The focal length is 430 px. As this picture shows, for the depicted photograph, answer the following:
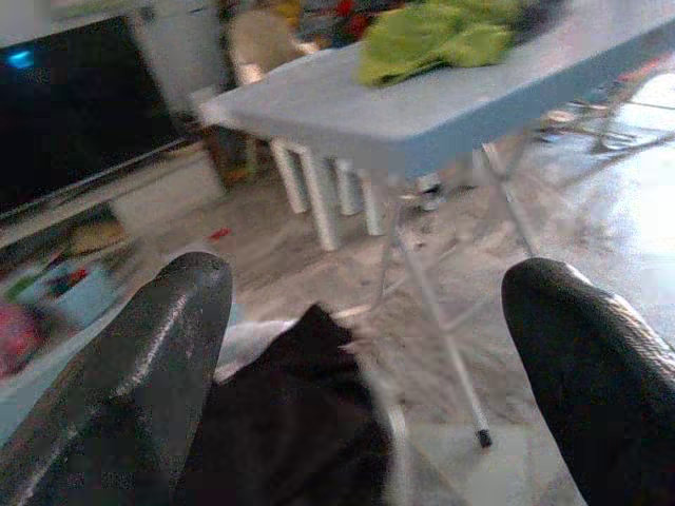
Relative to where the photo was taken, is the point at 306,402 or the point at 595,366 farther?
the point at 306,402

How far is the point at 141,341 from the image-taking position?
6.5 cm

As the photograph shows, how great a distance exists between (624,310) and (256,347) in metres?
0.40

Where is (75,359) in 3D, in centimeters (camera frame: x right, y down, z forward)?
(-4.0, 1.6, 6.4)

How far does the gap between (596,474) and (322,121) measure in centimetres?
48.1

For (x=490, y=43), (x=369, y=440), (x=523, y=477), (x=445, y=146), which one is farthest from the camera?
(x=523, y=477)

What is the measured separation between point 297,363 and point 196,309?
11.33 inches

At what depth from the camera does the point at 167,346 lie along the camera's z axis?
2.64 inches

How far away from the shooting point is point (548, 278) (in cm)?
8.7

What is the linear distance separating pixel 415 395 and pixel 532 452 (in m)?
0.28

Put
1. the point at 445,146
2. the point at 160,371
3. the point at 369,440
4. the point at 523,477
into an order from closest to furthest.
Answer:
the point at 160,371, the point at 369,440, the point at 445,146, the point at 523,477

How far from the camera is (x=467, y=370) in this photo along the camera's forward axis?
42.18 inches

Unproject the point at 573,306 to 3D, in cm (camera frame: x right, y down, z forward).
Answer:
(4.1, 1.0, 7.6)

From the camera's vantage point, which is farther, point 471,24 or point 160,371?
point 471,24

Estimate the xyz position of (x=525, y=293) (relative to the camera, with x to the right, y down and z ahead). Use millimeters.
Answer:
(40, 9, 93)

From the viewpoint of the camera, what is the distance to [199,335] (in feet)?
0.26

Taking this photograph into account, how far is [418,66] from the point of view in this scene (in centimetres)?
57.4

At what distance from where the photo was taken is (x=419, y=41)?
0.59 metres

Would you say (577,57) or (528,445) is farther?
(528,445)

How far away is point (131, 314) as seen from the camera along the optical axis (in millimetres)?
71

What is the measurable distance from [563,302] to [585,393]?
0.02 meters

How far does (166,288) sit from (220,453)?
10.00 inches

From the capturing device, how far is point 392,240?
37.04 inches
